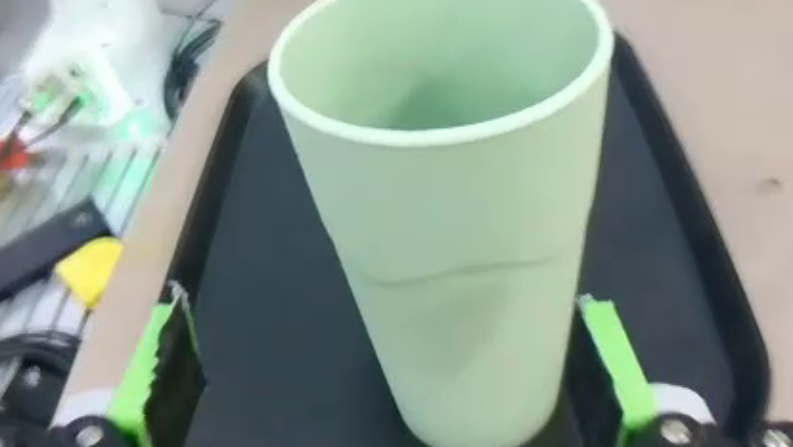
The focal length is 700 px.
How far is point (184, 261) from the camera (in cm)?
33.8
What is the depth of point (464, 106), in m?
0.227
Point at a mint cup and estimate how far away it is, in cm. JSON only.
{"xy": [439, 89], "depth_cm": 22.4}
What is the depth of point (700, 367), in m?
0.248
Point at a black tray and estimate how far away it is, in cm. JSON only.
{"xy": [299, 442], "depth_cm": 25.6}
